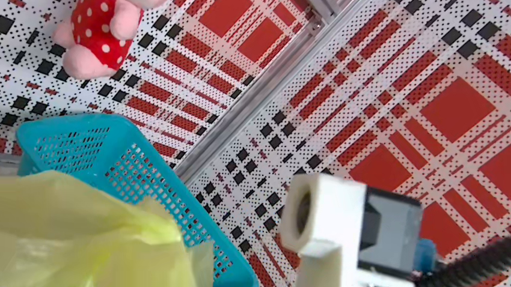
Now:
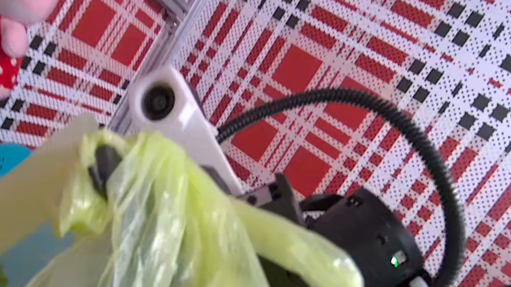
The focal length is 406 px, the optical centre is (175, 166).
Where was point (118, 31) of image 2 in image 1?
[251, 24]
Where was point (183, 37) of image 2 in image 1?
[325, 42]
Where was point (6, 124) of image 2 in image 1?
[119, 97]
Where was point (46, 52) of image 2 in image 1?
[169, 34]
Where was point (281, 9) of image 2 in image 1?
[456, 31]
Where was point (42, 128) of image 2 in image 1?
[153, 107]
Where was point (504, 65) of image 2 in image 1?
out of view
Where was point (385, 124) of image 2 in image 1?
out of view
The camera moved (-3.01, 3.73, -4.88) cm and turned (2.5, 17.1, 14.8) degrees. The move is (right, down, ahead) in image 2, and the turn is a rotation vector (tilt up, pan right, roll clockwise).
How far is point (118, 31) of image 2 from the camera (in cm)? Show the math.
Match in image 1: (251, 24)
Lens distortion: small, but non-square pixels can throw off triangulation
Estimated depth ≈ 72.9 cm
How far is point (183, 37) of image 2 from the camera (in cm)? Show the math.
Match in image 1: (325, 42)
Lens distortion: small, but non-square pixels can throw off triangulation
Estimated depth ≈ 84.0 cm
